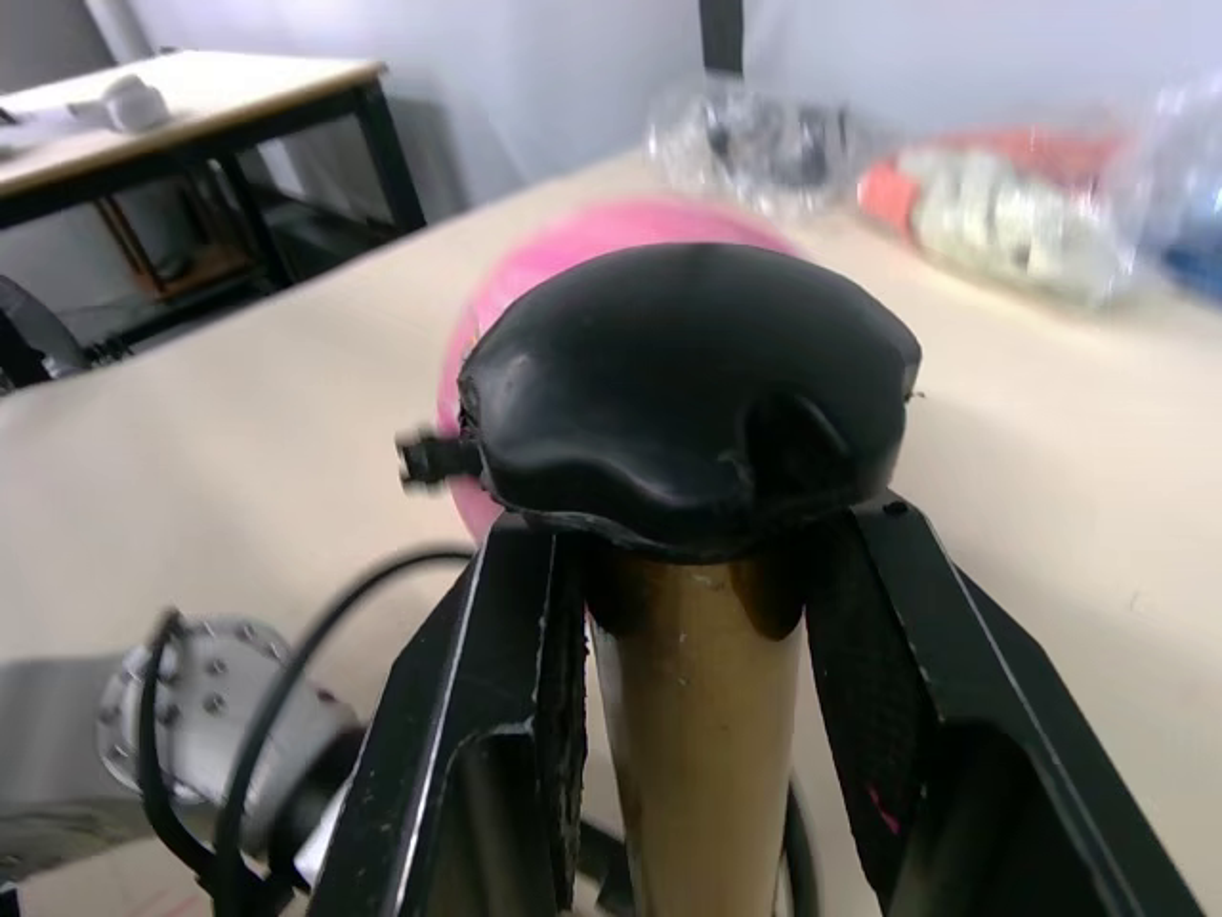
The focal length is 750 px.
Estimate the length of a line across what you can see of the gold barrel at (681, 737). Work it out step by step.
Actual span ≈ 2.6 cm
Opposite edges: (608, 737), (791, 737)
Apparent span = 791 - 608 = 183 px
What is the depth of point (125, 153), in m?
1.175
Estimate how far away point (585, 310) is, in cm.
7.2
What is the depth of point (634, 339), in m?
0.068
